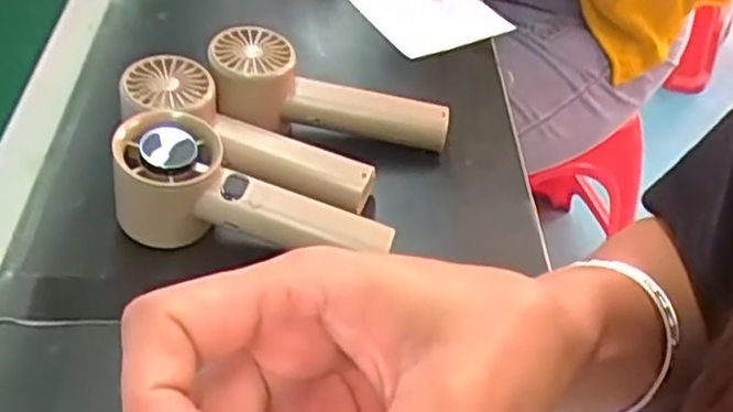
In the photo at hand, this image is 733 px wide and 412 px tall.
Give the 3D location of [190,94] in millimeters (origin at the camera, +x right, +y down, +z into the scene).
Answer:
(-104, -66, 458)

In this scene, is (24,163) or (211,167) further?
(24,163)

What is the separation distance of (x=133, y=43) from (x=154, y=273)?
0.242 metres

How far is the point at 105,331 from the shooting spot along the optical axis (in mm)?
400

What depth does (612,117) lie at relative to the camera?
890 millimetres

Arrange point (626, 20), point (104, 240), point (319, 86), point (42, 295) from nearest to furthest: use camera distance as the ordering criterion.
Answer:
point (42, 295), point (104, 240), point (319, 86), point (626, 20)

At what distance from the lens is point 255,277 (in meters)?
0.183

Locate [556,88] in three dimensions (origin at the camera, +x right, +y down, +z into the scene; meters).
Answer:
(0.207, -0.128, 0.842)

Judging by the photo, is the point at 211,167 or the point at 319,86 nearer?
the point at 211,167

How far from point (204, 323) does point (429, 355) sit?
0.053 meters

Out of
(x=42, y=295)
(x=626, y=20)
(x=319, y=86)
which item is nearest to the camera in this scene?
(x=42, y=295)

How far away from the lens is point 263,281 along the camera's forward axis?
18.1cm

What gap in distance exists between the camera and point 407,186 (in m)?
0.514

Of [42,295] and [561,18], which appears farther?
[561,18]

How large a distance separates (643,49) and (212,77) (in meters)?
0.554

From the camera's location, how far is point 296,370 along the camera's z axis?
0.191 meters

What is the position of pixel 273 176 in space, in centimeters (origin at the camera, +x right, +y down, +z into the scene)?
(-5.5, -1.7, 45.4)

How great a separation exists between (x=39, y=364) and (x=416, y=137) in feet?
0.857

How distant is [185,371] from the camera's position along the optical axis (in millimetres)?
171

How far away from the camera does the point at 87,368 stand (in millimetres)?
386

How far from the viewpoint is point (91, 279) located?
1.409ft

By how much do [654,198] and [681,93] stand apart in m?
1.414

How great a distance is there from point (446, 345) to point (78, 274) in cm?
30.5
